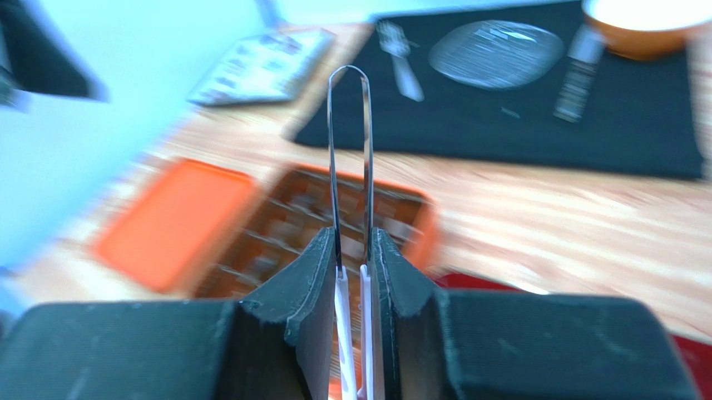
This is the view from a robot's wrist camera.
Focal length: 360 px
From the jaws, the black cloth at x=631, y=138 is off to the right as seen in the photo.
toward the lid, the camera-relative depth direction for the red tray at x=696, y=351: farther
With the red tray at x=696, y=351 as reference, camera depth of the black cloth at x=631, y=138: farther.
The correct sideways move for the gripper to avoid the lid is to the right.
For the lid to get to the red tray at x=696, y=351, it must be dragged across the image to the right.
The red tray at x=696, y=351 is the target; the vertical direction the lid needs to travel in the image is down.
